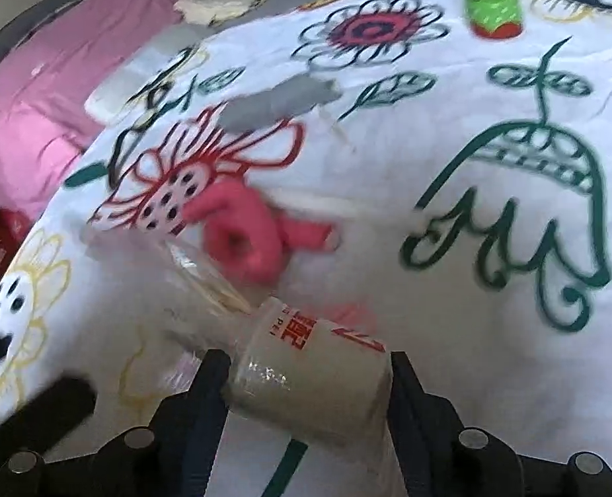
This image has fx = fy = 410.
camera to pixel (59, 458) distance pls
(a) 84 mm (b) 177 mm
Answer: b
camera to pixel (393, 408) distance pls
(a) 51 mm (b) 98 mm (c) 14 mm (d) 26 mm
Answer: b
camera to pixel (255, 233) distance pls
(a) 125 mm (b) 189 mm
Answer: b
